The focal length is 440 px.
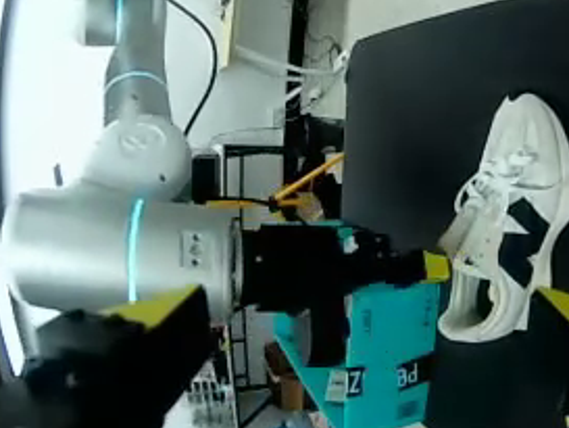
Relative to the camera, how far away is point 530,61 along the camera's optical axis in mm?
435

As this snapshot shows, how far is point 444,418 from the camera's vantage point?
0.65 m

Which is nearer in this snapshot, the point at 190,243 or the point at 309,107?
the point at 190,243

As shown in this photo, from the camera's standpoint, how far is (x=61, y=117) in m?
2.90

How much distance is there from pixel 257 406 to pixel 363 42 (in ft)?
11.61

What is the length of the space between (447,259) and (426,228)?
0.30 m

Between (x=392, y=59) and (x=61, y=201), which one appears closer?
(x=61, y=201)

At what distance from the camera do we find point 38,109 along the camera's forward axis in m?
2.83

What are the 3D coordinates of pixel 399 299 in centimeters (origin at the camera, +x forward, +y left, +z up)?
(62.4, -16.4, -12.9)

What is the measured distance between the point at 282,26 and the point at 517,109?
3.25 m

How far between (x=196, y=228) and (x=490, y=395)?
1.590ft

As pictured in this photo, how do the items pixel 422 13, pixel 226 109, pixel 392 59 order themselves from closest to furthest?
pixel 392 59, pixel 422 13, pixel 226 109

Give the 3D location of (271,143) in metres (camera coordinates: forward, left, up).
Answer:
(3.462, 0.102, 0.559)

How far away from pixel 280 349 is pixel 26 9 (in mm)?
3415

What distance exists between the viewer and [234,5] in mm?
2628

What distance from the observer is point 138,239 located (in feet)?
1.01

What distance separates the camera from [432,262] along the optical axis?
380 mm

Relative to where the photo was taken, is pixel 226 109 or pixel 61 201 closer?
pixel 61 201

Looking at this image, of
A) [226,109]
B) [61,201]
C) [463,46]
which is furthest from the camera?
[226,109]

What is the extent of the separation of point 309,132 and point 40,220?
267.7 centimetres

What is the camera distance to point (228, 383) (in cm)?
341.6

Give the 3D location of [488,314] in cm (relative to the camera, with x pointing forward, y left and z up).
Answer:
(48.4, -24.0, -13.0)

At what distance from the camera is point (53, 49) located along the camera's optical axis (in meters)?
2.76
